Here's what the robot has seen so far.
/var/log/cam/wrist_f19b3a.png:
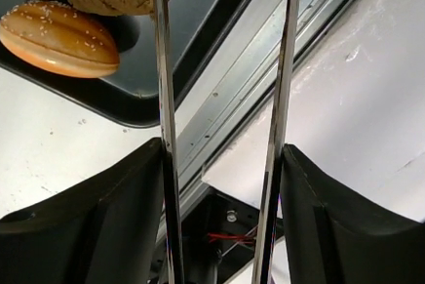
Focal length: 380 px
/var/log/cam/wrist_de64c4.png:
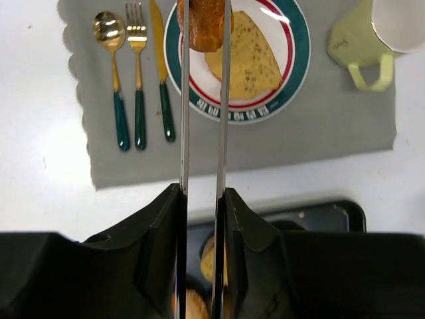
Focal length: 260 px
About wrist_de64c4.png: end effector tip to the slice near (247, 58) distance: 25.2 centimeters
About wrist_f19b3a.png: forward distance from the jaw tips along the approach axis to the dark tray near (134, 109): 12.2 centimeters
